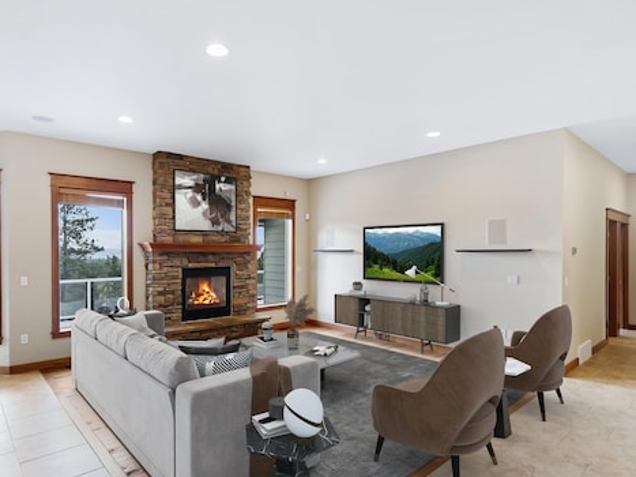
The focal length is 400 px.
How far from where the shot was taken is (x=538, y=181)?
4979 millimetres

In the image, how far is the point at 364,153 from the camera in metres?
5.94

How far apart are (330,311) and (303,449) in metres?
5.72

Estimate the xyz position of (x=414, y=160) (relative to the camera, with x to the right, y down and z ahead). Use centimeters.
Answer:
(146, -119, 627)

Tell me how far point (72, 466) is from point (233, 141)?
390 cm

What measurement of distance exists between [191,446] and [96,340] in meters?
1.89

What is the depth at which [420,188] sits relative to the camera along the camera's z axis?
20.3 feet

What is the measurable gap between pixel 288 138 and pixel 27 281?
3.67m

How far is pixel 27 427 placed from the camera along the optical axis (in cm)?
307

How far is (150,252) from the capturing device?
5.44 meters

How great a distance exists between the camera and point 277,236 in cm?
782

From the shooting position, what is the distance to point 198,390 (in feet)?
6.65

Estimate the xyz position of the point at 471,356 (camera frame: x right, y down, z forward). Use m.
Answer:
(0.88, 0.69, 2.35)

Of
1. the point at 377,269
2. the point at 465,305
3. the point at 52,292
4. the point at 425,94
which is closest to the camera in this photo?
the point at 425,94

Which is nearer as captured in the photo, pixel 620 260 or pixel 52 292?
pixel 52 292

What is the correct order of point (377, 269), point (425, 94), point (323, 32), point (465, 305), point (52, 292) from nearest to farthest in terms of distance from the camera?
point (323, 32), point (425, 94), point (52, 292), point (465, 305), point (377, 269)

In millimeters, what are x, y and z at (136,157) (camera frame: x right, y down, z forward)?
(-2611, -1159, 5537)

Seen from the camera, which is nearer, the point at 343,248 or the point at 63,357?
the point at 63,357

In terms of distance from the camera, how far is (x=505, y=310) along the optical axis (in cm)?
522

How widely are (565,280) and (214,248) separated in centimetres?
466

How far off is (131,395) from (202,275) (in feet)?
11.6

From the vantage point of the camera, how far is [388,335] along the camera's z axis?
6.34 m

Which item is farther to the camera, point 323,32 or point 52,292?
point 52,292
